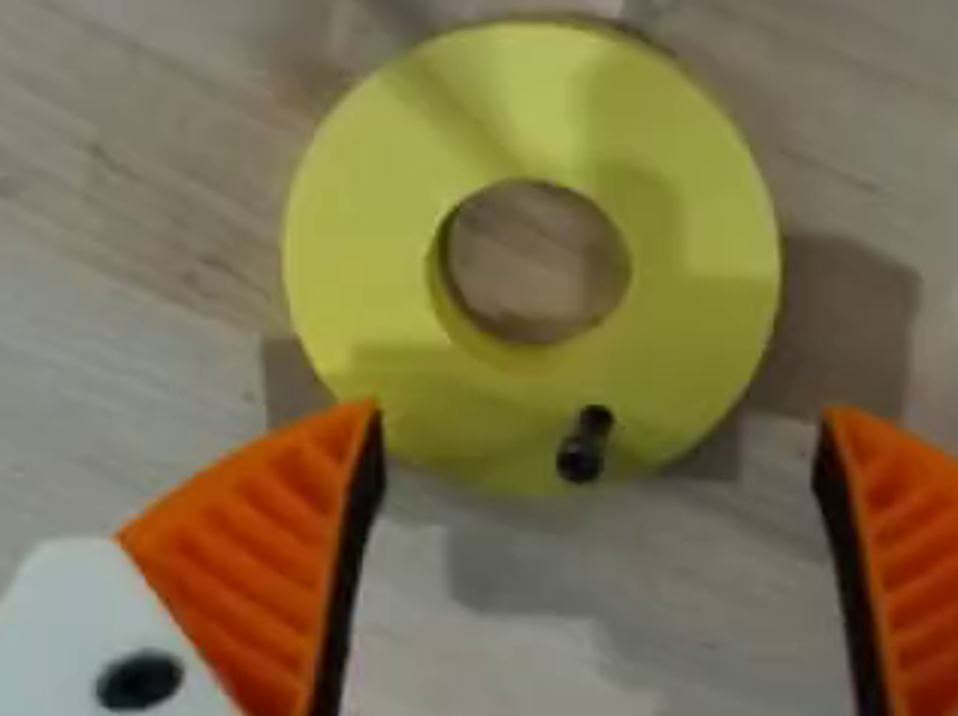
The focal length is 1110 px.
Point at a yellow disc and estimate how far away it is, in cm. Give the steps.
Location: (551, 104)
Edges: (290, 309), (768, 202)
Size in pixels = √((768 - 290)² + (309 - 202)²) = 490 px
True size ≈ 8.8 cm
Depth = focal length · true size / size in pixels = 1110 · 8.8 / 490 = 19.9 cm
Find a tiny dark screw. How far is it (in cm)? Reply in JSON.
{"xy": [587, 448], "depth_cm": 19.7}
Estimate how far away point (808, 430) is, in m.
0.225
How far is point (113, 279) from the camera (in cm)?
21.8
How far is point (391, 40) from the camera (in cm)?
19.6
